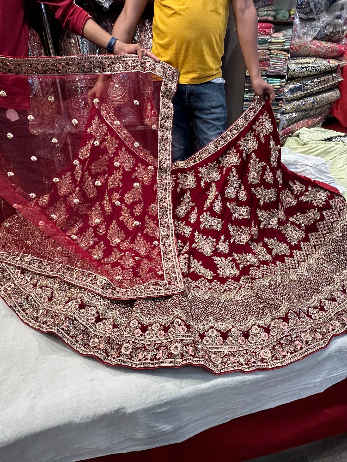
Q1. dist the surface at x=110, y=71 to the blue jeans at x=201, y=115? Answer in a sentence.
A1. It comes to 0.54 m.

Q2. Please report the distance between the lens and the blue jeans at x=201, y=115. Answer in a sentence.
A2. The depth is 2.09 m.

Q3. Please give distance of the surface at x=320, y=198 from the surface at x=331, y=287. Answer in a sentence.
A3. It comes to 0.51 m.

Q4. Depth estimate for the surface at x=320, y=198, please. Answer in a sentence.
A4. I'd estimate 1.92 m.

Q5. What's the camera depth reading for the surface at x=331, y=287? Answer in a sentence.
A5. It's about 1.58 m away.

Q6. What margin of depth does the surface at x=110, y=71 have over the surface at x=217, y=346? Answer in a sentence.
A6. The surface at x=110, y=71 sits 0.36 m further back.

